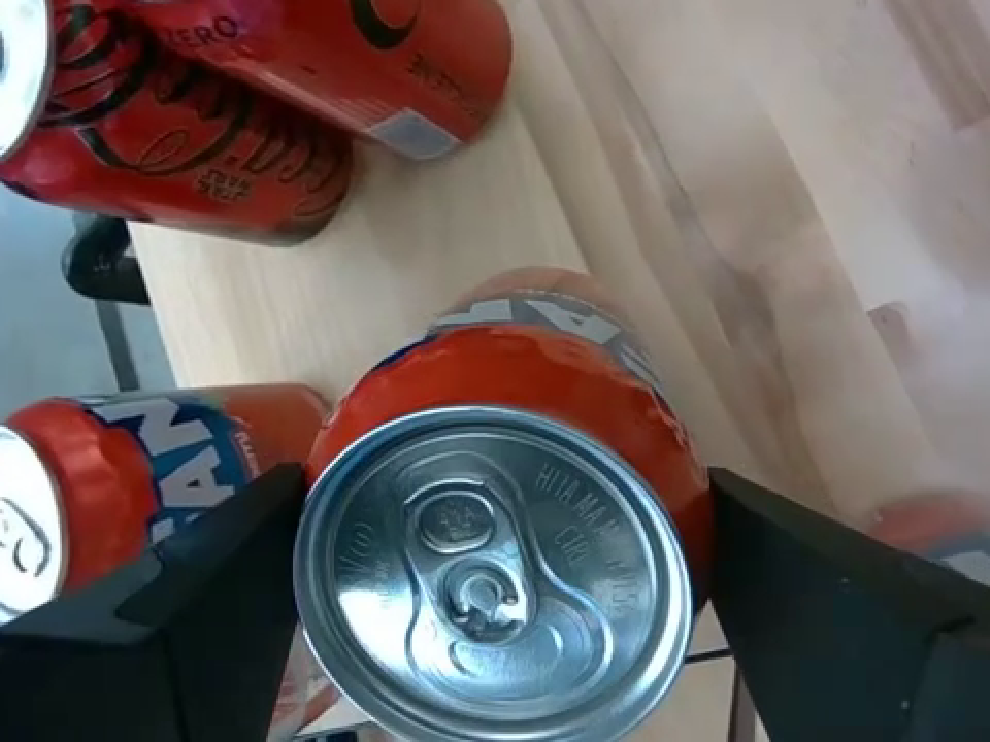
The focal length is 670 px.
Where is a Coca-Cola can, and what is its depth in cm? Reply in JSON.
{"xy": [104, 124], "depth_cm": 16.8}
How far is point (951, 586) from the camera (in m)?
0.066
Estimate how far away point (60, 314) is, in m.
1.742
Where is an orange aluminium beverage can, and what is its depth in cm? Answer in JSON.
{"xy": [504, 545], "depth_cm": 8.8}
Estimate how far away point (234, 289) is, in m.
0.293
